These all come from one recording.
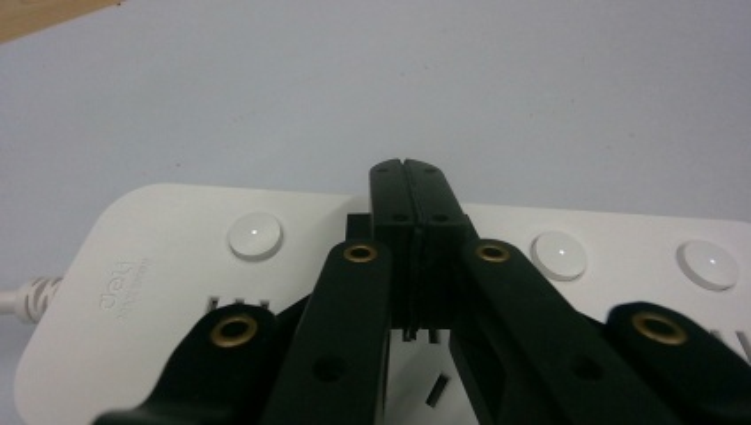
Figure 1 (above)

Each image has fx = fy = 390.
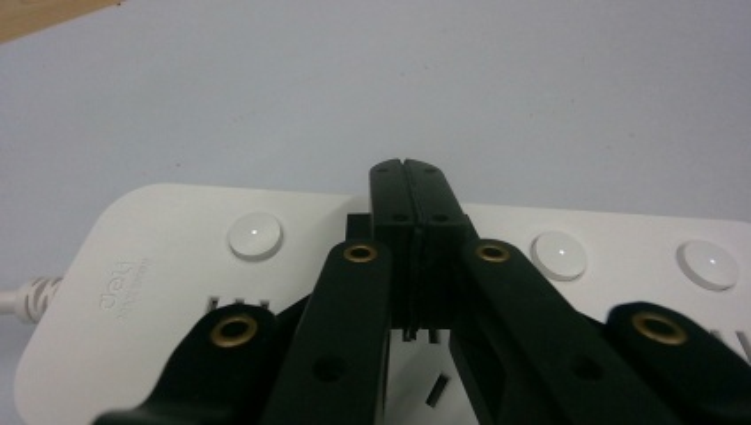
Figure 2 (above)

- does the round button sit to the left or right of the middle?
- Left
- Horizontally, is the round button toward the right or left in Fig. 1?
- Left
